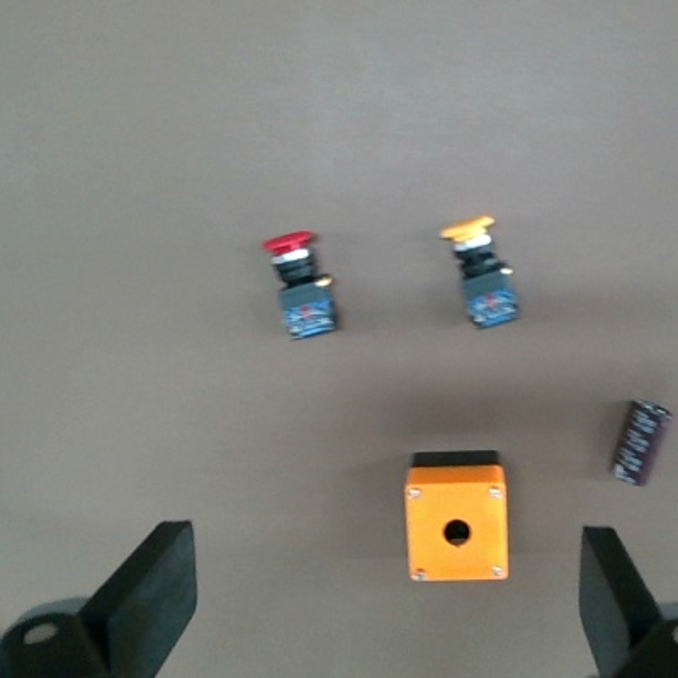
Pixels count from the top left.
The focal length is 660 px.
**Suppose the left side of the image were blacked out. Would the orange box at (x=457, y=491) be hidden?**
No.

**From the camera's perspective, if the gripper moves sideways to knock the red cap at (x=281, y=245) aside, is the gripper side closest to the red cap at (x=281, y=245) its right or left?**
Left.

